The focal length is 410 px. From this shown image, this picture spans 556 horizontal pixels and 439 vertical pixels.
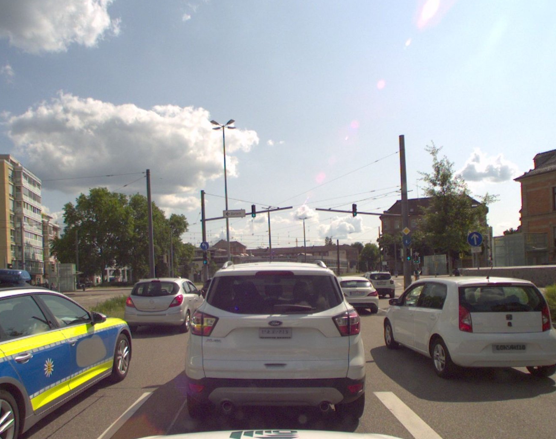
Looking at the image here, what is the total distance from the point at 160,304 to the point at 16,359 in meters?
7.19

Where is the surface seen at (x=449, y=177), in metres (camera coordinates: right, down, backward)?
(8.14, -1.90, -20.74)

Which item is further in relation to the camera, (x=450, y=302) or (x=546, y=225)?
(x=546, y=225)

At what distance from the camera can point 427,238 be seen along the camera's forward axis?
20.4 m

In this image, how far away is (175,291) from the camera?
10.6m

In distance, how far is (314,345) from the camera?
359cm

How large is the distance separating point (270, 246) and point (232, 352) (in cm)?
7322

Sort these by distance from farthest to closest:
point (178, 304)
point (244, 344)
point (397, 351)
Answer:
point (178, 304) > point (397, 351) > point (244, 344)

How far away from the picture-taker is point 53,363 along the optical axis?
150 inches

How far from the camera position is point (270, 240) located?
76808 millimetres

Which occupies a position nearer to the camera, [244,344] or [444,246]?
[244,344]

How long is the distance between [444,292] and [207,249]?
22.7m

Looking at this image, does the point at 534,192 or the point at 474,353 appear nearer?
the point at 474,353

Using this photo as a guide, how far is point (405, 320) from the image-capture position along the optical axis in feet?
24.2

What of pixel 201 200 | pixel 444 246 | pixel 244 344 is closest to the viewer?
pixel 244 344

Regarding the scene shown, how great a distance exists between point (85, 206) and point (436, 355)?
82383 mm

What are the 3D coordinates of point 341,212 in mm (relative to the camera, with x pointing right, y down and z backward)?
(4237, -417, -28921)

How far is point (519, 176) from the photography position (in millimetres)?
47622

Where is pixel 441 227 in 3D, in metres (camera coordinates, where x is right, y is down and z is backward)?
(7.69, 0.44, -20.19)

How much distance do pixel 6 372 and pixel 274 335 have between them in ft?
7.20

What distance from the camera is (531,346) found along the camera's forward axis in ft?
18.4

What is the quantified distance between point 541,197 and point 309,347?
50.3 m

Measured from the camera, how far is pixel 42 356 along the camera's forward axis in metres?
3.64
